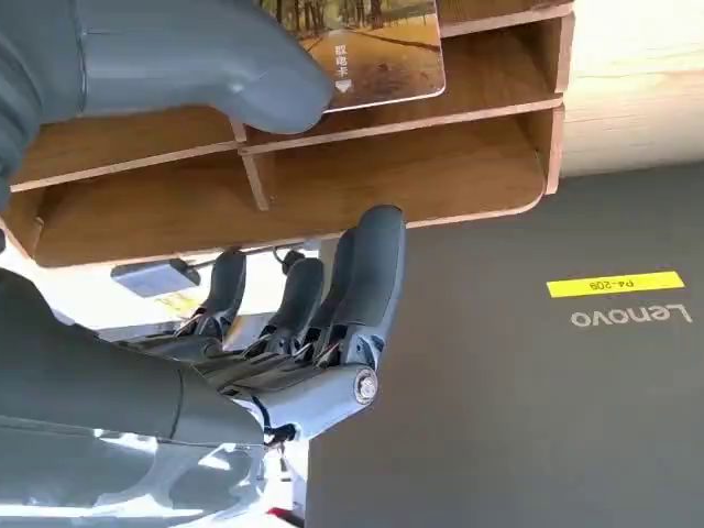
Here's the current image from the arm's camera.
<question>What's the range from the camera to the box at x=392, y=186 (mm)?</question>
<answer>174</answer>
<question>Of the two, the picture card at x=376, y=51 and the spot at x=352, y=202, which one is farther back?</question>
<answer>spot at x=352, y=202</answer>
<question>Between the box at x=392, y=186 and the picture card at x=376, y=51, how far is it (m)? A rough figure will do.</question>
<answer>0.06</answer>
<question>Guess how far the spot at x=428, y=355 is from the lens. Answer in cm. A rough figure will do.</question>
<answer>28</answer>
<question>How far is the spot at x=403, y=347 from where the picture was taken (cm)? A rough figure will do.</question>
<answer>28</answer>
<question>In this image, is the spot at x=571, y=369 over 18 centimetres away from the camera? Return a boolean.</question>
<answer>True</answer>
